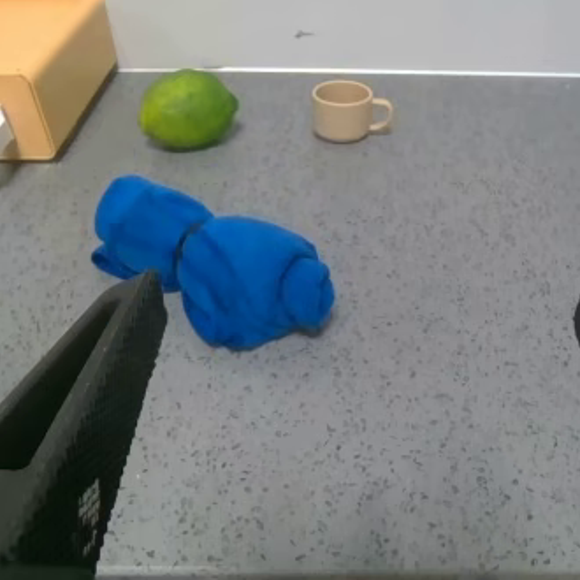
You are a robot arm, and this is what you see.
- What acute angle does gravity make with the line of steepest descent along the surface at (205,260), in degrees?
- ~48 degrees
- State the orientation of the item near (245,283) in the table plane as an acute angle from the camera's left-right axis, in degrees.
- ~38 degrees
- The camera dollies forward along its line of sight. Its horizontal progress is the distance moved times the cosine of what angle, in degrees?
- ~42 degrees
